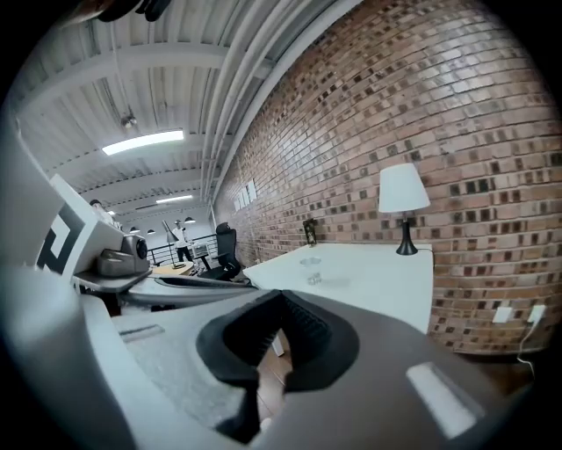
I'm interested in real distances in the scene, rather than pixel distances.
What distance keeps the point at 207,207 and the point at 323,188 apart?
4.975 meters

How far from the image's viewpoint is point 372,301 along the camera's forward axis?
28.0 cm

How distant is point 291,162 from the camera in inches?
44.03

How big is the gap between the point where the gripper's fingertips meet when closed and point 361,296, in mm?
352

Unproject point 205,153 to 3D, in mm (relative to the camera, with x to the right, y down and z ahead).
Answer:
(-1525, -1401, 2260)

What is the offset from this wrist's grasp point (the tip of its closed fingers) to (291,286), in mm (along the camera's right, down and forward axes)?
(45, 188, 372)

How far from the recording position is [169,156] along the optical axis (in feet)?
7.897

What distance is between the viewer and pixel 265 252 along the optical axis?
1894 millimetres

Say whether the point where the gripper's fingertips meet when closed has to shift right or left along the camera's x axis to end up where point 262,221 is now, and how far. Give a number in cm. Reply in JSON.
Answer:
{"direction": "left", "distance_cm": 26.6}

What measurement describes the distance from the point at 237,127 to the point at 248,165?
927 mm

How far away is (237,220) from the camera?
2.773 m

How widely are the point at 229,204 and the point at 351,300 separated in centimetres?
324.0

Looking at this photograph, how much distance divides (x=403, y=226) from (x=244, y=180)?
81.97 inches

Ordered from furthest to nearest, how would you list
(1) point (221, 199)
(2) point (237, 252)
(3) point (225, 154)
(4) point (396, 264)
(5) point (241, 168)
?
(1) point (221, 199), (2) point (237, 252), (3) point (225, 154), (5) point (241, 168), (4) point (396, 264)

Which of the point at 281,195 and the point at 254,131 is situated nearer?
the point at 281,195

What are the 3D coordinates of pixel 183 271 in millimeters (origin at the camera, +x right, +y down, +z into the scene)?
(-893, 433, 994)

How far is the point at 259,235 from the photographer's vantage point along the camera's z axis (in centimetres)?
195.8

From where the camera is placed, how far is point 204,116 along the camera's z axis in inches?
66.99

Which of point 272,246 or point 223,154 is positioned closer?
point 272,246

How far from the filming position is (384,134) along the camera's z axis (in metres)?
0.499

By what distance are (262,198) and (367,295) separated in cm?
154.8

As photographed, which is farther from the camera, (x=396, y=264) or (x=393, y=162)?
(x=393, y=162)

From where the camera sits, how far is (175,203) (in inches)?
159.78

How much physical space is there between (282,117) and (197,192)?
4.657 m

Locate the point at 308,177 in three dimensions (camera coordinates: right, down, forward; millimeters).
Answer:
(207, -360, 990)

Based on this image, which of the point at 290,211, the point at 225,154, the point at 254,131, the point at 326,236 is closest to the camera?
the point at 326,236

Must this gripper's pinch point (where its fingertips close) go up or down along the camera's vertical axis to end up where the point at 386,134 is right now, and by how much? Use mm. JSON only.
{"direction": "up", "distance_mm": 501}
